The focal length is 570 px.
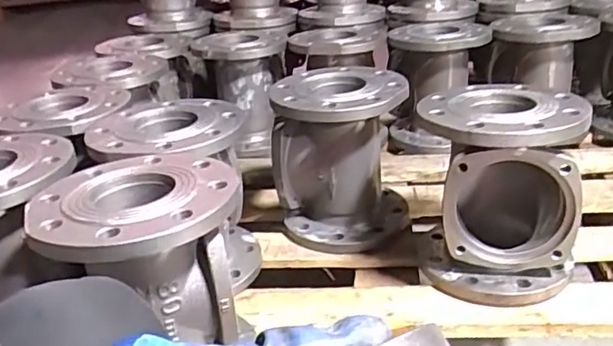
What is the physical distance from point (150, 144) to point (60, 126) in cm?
17.1

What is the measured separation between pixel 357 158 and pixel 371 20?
0.498 meters

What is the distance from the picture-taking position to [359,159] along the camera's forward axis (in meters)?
0.808

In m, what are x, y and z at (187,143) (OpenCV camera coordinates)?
(-0.138, -0.034, 0.663)

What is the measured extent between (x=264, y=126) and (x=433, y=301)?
1.856 ft

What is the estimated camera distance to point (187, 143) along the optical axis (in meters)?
0.663

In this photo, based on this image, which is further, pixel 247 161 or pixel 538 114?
pixel 247 161

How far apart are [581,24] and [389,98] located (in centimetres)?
48.0

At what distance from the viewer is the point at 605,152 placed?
1.026 metres

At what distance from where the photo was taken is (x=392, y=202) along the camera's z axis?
0.899m

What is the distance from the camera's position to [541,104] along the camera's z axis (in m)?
0.661

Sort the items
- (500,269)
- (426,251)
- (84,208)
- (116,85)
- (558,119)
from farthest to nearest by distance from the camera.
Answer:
1. (116,85)
2. (426,251)
3. (500,269)
4. (558,119)
5. (84,208)

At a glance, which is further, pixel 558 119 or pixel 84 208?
pixel 558 119

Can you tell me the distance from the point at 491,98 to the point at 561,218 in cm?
16.6

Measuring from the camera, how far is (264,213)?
0.956 meters

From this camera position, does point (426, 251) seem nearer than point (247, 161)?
Yes

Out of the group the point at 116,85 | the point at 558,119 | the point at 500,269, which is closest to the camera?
the point at 558,119

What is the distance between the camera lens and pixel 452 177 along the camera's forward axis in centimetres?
66.2

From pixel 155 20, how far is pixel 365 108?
72.1cm

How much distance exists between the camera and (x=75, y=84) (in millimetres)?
919

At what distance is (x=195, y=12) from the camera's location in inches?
50.41

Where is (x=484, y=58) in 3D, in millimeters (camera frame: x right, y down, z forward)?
(369, -238, 1192)

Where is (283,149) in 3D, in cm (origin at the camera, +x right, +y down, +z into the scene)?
(-3.2, -3.3, 82.1)
